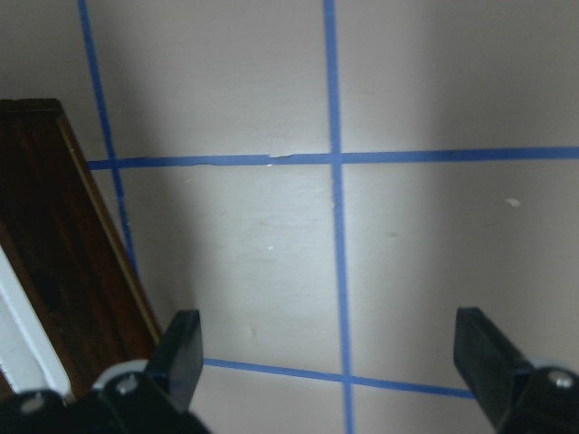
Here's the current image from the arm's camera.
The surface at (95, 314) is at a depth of 41cm.
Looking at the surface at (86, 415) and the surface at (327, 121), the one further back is the surface at (327, 121).
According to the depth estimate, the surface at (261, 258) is 43cm from the camera.
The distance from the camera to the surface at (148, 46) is 40cm.
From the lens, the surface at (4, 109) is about 38cm away.
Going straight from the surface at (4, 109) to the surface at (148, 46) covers 14cm.
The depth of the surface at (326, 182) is 39cm.
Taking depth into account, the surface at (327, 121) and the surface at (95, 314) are 29cm apart.
